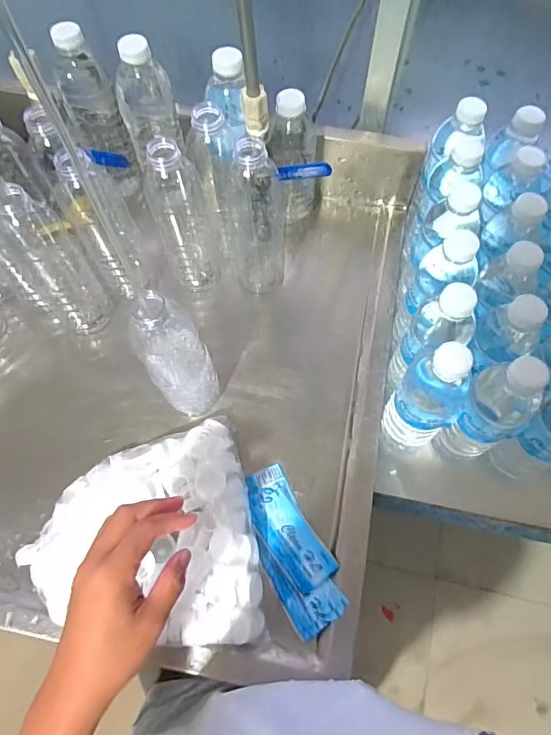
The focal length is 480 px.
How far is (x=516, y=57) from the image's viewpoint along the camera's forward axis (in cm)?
52.1

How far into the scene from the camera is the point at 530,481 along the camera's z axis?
0.57 metres

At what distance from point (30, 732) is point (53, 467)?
348 millimetres

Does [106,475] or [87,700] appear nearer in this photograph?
[87,700]

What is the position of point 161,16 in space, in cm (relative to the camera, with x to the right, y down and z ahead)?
(-14.5, -44.4, 62.5)

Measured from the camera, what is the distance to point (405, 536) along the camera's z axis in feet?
4.26

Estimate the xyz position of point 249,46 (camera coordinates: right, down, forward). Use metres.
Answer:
(-0.023, -0.290, 0.443)

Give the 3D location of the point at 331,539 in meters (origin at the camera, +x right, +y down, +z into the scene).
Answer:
(0.058, 0.180, 0.500)

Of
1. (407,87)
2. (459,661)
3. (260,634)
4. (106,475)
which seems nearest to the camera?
(260,634)

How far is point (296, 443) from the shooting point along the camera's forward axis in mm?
550

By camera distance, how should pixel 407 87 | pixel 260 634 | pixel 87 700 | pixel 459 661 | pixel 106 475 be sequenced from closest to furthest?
pixel 87 700
pixel 260 634
pixel 106 475
pixel 407 87
pixel 459 661

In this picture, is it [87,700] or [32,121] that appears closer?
[87,700]

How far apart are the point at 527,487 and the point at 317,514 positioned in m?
0.26

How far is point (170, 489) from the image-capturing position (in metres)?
0.50

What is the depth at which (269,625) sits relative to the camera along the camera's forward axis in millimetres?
469

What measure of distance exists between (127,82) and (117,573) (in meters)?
0.50

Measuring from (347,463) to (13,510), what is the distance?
392 mm

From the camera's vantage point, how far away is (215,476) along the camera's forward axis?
0.49 metres

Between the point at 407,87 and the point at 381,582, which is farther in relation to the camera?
the point at 381,582

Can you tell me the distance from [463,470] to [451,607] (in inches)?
34.97

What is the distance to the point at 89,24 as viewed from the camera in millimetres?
607

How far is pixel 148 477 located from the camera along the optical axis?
1.660 feet

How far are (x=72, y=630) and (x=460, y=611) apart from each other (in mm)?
1215
